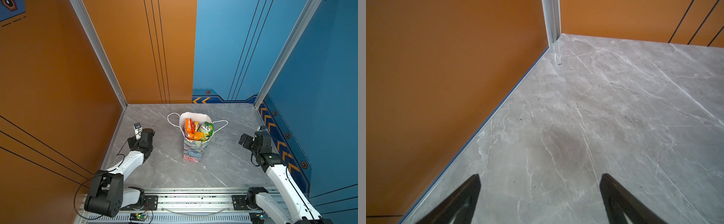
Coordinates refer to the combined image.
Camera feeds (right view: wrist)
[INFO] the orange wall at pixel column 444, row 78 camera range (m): 0.234
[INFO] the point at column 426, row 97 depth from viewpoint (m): 0.221
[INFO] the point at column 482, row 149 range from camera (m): 0.261
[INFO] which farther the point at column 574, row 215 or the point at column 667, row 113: point at column 667, row 113
